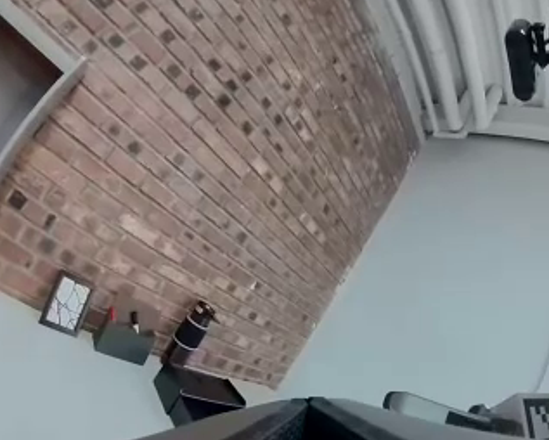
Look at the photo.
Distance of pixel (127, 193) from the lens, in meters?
About 0.706 m.
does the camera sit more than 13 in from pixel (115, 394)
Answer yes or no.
yes
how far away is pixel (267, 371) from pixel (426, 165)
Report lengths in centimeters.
approx 157.6 cm
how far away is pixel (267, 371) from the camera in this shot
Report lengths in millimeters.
I'd say 1140 mm.
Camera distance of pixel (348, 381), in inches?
Close to 40.2 in.
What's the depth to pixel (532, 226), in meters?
Approximately 0.933 m.
